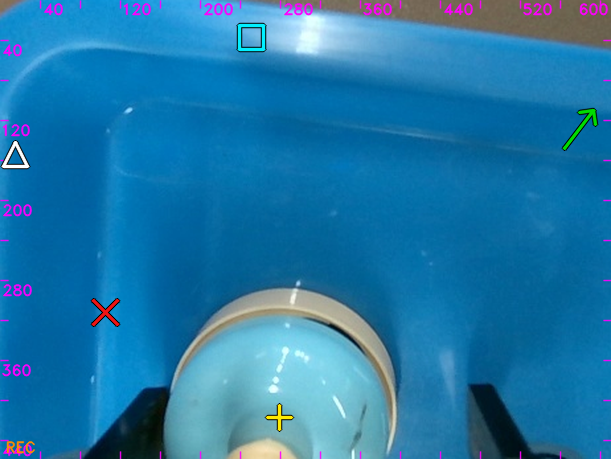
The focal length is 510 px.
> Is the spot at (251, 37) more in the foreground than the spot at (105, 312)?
Yep
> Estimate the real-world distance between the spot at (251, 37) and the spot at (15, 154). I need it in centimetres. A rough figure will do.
6 centimeters
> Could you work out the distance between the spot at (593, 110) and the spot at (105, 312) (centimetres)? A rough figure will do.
14 centimeters
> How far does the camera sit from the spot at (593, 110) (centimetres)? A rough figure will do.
11 centimeters
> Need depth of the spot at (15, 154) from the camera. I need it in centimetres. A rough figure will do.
12 centimeters
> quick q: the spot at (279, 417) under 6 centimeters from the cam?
Nope
